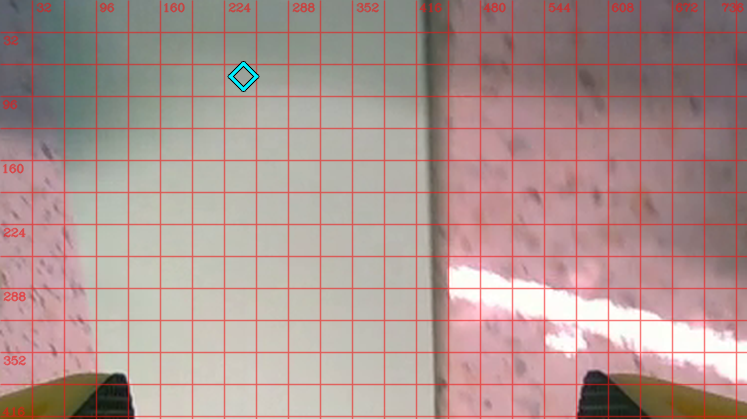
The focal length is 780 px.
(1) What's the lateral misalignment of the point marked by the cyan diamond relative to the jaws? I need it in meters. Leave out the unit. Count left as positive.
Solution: 0.021
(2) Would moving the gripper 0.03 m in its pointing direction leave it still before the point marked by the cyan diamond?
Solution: Yep.
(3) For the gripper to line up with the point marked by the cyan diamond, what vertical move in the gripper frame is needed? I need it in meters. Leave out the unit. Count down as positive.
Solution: -0.015
